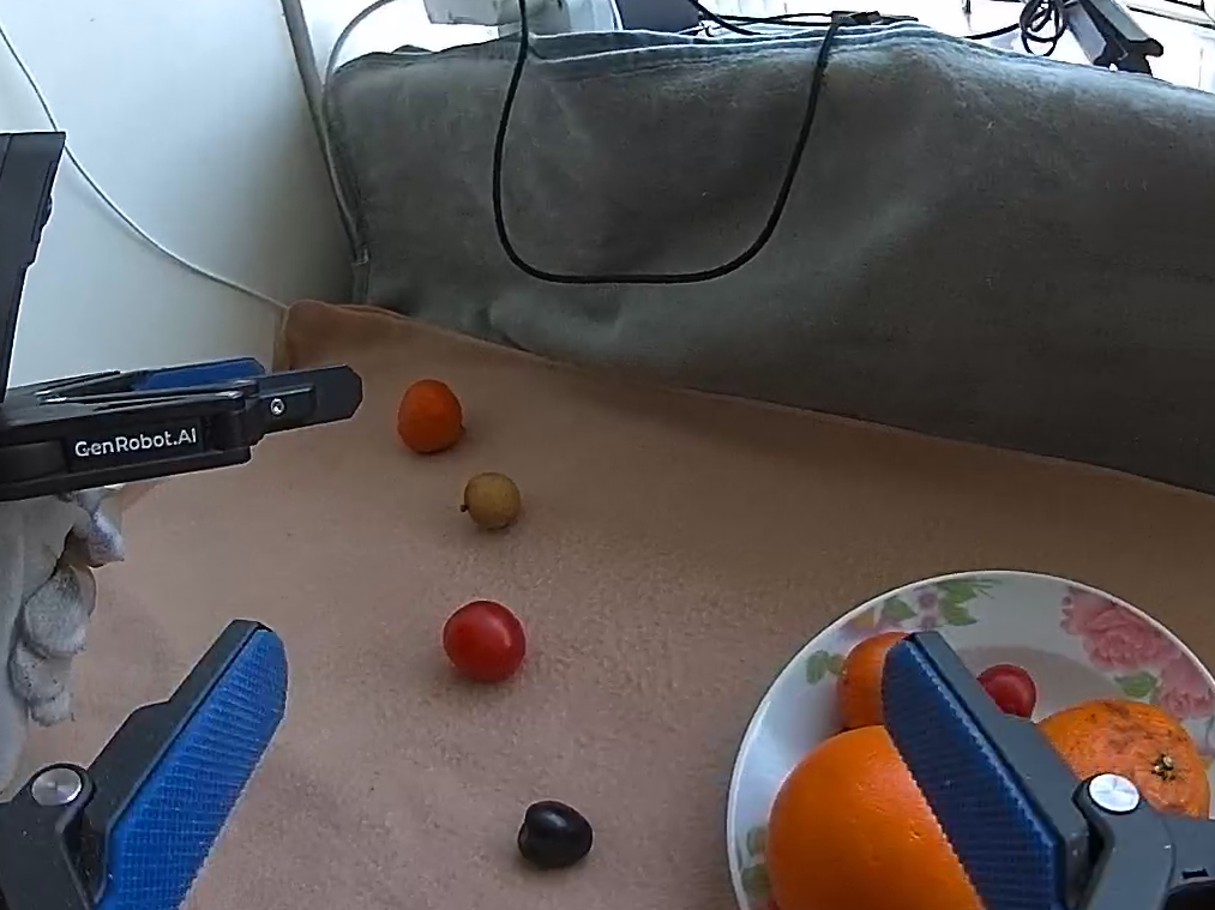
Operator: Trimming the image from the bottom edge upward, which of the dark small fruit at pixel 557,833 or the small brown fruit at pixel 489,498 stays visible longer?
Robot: the small brown fruit
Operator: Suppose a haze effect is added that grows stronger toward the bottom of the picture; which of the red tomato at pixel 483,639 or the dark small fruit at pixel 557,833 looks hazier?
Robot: the dark small fruit
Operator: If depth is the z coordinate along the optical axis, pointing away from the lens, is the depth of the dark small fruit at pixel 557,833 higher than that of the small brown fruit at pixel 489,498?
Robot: no
